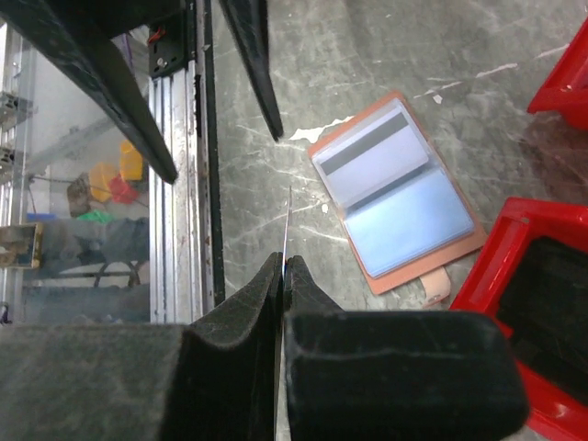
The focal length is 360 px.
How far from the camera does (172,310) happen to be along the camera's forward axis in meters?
0.44

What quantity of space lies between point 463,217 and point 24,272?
0.72m

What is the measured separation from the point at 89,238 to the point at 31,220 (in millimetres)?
193

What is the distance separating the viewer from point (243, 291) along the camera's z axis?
0.10 meters

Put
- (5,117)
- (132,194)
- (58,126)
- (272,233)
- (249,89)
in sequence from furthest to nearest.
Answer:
(5,117), (58,126), (132,194), (249,89), (272,233)

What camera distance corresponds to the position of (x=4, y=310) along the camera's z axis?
0.65 m

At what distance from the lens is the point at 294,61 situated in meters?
0.40

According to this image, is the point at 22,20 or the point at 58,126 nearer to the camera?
the point at 22,20

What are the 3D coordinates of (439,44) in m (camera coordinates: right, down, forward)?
(0.125, -0.156, 0.323)

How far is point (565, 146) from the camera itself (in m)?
0.27

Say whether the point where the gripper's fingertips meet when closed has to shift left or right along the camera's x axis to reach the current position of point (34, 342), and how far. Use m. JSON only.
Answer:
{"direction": "left", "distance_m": 0.022}

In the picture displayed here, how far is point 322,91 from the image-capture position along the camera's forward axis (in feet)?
1.24

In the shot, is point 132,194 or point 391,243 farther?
point 132,194

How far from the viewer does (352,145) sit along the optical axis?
328mm

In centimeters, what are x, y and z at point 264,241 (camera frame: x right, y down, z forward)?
(-4.0, 2.5, 38.9)

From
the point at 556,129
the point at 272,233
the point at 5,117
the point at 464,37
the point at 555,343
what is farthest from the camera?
the point at 5,117

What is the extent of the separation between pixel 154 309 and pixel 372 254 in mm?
297

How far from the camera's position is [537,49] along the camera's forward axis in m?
0.28

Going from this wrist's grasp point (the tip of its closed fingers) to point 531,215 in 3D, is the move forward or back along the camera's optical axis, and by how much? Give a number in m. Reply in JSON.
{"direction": "forward", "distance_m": 0.079}

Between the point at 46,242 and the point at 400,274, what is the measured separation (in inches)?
24.07

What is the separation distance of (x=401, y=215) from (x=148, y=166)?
0.38m

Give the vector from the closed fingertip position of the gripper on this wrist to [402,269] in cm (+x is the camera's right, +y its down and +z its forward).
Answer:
(9.0, 2.7, 15.7)

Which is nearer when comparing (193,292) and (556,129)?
(556,129)

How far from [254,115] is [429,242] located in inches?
9.65

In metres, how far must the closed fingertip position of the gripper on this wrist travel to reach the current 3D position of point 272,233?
0.24

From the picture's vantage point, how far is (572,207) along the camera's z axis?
0.20m

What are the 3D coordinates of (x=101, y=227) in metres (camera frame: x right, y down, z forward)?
(-0.306, 0.015, 0.550)
